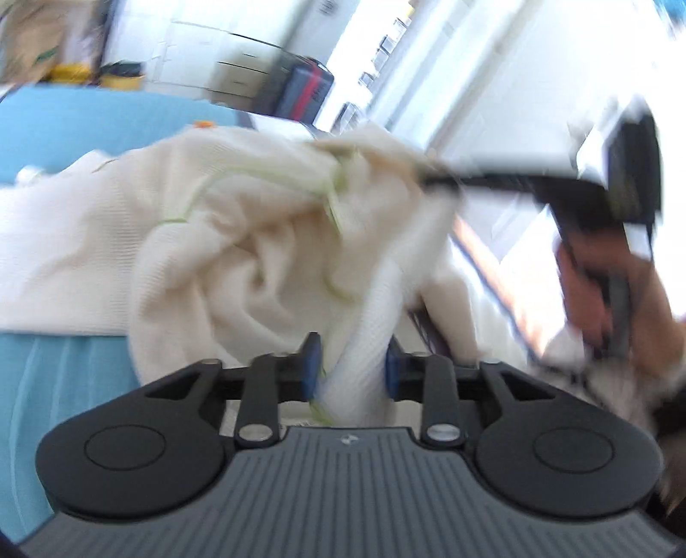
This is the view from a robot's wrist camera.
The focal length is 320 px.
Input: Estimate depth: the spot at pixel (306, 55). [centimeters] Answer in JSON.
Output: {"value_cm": 139.9}
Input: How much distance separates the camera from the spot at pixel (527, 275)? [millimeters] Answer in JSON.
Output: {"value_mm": 1439}
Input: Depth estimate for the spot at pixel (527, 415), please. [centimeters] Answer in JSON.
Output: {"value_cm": 6.1}
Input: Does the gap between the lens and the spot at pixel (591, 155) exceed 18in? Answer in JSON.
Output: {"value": true}
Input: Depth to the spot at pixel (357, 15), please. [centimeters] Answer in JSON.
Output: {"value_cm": 108.7}
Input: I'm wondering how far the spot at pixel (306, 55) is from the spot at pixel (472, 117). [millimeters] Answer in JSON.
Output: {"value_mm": 1034}
